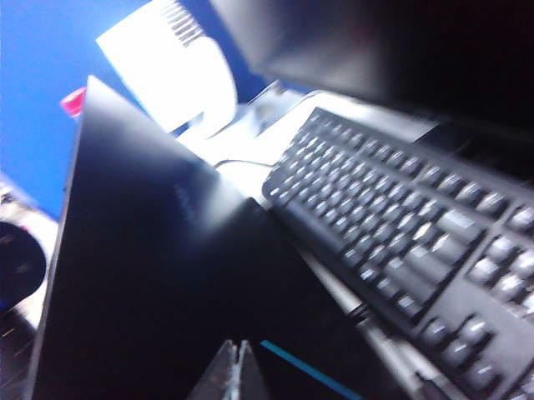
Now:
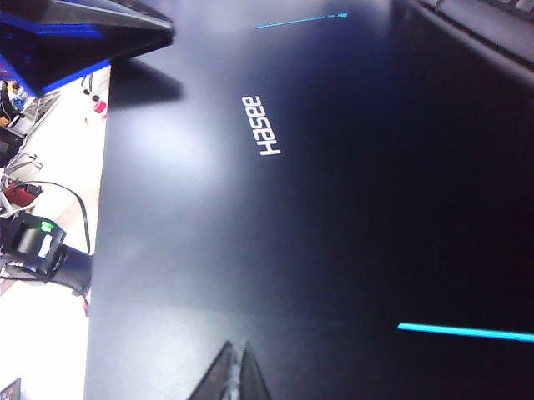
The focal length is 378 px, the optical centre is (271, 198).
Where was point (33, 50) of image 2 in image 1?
out of view
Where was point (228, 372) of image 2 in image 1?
on the gripper
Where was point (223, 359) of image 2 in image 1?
on the gripper
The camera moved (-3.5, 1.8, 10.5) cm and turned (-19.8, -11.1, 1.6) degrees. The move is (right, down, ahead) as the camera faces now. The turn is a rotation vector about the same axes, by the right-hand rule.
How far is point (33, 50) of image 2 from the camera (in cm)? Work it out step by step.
In image 1: out of view, so can't triangulate
Depth by eye ≈ 18.5 cm
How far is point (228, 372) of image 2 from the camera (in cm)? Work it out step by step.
In image 1: it moves with the camera, so can't triangulate
Depth by eye ≈ 8.4 cm
